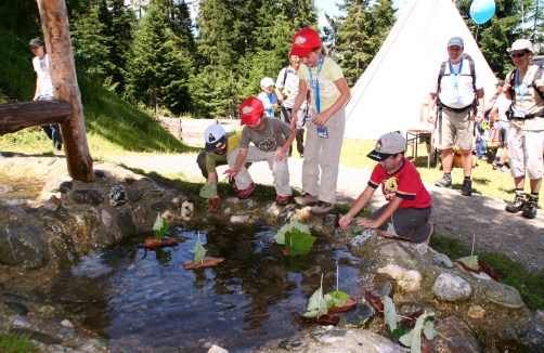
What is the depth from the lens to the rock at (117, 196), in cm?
469.5
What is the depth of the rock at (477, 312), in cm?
316.2
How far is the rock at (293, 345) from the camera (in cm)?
258.2
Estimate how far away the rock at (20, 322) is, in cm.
257.2
